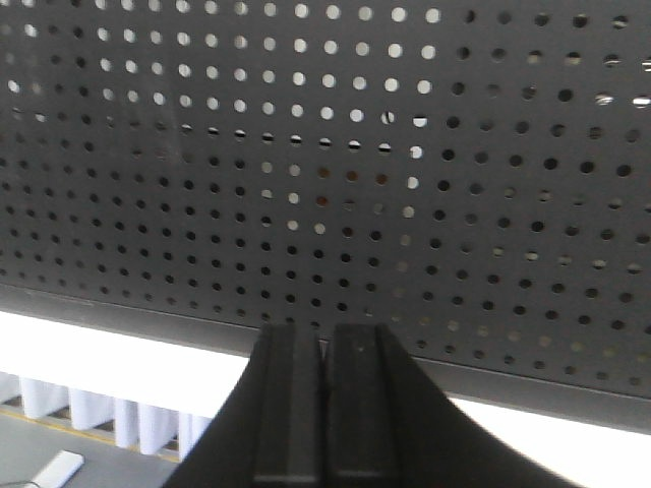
distance from camera to the point at (128, 149)? I need it in centimetres. A rough figure will do.
Answer: That's 31 cm.
Estimate how far from the lens the point at (204, 339) is. I need it in centimetres. A rough figure will do.
Answer: 34 cm.
Which is farther from the spot the photo was taken from, the point at (53, 269) or the point at (405, 432)?
Answer: The point at (53, 269), it's more distant.
